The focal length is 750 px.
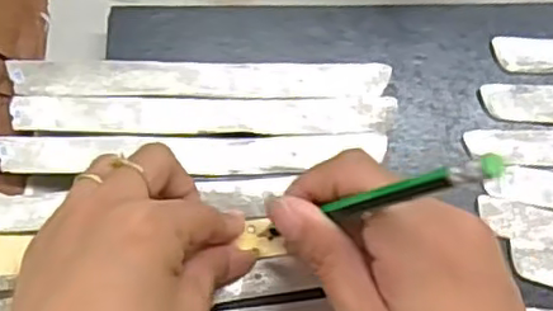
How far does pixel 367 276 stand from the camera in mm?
276

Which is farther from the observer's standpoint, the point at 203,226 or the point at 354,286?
the point at 203,226

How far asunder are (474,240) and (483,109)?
0.127 meters

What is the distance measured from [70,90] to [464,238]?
209 millimetres

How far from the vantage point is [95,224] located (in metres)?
0.283

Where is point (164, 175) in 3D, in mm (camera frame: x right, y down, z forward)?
(-48, 9, 319)

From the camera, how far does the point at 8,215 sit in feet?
1.198

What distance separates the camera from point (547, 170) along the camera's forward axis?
1.228ft

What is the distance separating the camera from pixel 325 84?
37.8 centimetres

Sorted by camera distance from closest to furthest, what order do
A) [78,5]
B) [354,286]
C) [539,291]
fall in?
[354,286], [539,291], [78,5]

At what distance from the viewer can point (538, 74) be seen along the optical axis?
390mm

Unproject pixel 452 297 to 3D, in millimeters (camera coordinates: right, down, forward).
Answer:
(59, 48, 263)

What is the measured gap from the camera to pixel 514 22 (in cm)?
39.7

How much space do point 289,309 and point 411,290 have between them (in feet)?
0.326

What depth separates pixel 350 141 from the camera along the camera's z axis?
0.374 meters

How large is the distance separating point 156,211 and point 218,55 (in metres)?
0.123

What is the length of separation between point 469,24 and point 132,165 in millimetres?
198

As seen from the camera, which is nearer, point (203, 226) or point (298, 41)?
point (203, 226)

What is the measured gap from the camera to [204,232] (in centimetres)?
31.1

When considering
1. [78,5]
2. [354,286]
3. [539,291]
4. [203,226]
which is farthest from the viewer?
[78,5]

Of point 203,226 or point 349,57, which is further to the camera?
point 349,57

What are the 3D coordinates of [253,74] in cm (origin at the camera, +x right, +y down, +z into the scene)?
(-1.2, -4.1, 38.0)

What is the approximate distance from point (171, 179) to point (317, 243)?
79 millimetres
